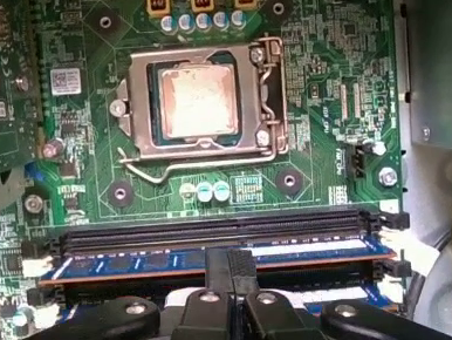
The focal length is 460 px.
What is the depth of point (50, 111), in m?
0.205
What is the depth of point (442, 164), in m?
0.213
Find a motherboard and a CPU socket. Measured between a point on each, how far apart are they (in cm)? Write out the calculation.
Motherboard: pixel (156, 45), depth ≈ 20.0 cm
CPU socket: pixel (210, 106), depth ≈ 19.8 cm
Offset across the image ≈ 3.5 cm
Depth offset = 20.0 - 19.8 = 0.2 cm
Straight-line distance = sqrt(offset across the image^2 + depth offset^2) = sqrt(3.5^2 + 0.2^2) = 3.5 cm
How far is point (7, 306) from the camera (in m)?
0.209
